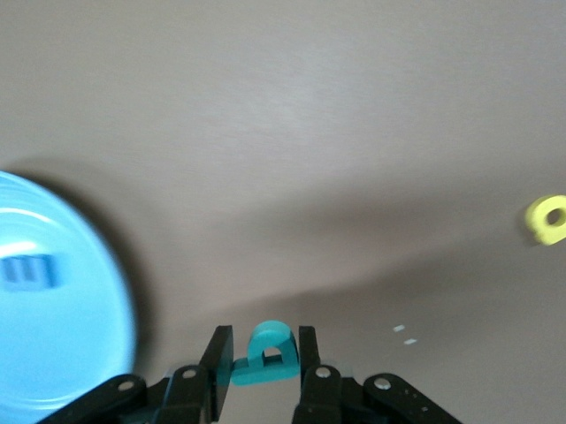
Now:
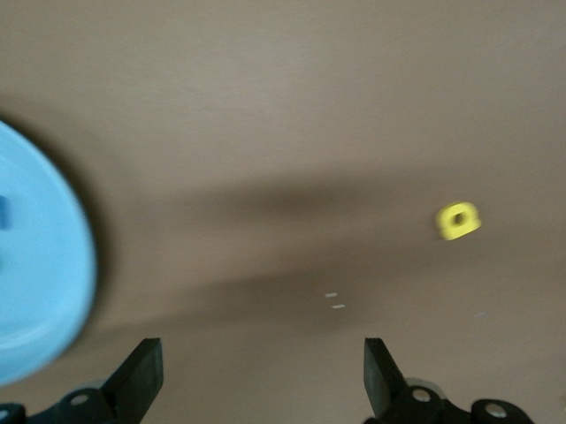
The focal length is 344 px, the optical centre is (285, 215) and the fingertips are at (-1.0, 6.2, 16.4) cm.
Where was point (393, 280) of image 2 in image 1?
[478, 303]
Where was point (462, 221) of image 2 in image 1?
[560, 219]
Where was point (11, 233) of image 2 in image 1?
[61, 291]
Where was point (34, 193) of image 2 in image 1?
[77, 249]
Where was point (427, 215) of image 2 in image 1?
[514, 217]
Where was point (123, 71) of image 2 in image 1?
[141, 113]
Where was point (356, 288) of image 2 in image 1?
[430, 317]
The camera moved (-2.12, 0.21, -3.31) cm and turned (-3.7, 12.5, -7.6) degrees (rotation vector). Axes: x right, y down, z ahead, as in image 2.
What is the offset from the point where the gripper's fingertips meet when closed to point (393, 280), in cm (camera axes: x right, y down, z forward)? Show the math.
Same point in image 1: (478, 303)
Lens distortion: small
Corrected for the turn = (478, 303) rotated by (3.7, -12.5, 7.6) degrees = (377, 291)
Disparity in x = 377 - 393 = -16 px
Pixels from centre = 377 - 285 = 92 px
Depth = (focal length · move right - pixels from centre · move ahead) / disparity = (344 · (-2.12) - 92 · (-3.31)) / (-16) = (-729.28 - (-304.52)) / (-16) = -424.76 / (-16) = 26.5 cm
Right of the camera = (x - centre x) · depth / focal length = (393 - 285) · 26.5 / 344 = 8.3 cm
Down from the camera = (y - centre y) · depth / focal length = (280 - 215) · 26.5 / 344 = 5.0 cm
Offset = (right, down, depth) - fingertips = (8.3, 5.0, 26.5) - (-1.0, 6.2, 16.4) = (9.3, -1.2, 10.1) cm
Between the fingers? no
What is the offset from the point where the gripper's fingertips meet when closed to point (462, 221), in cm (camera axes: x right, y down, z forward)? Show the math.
Same point in image 1: (560, 219)
Lens distortion: small
Corrected for the turn = (560, 219) rotated by (3.7, -12.5, 7.6) degrees = (453, 225)
Disparity in x = 453 - 462 = -9 px, too small to triangulate
Depth ≈ 25.7 cm
Right of the camera = (x - centre x) · depth / focal length = (462 - 285) · 25.7 / 344 = 13.2 cm
Down from the camera = (y - centre y) · depth / focal length = (221 - 215) · 25.7 / 344 = 0.4 cm
Offset = (right, down, depth) - fingertips = (13.2, 0.4, 25.7) - (-1.0, 6.2, 16.4) = (14.2, -5.8, 9.3) cm
Between the fingers? no
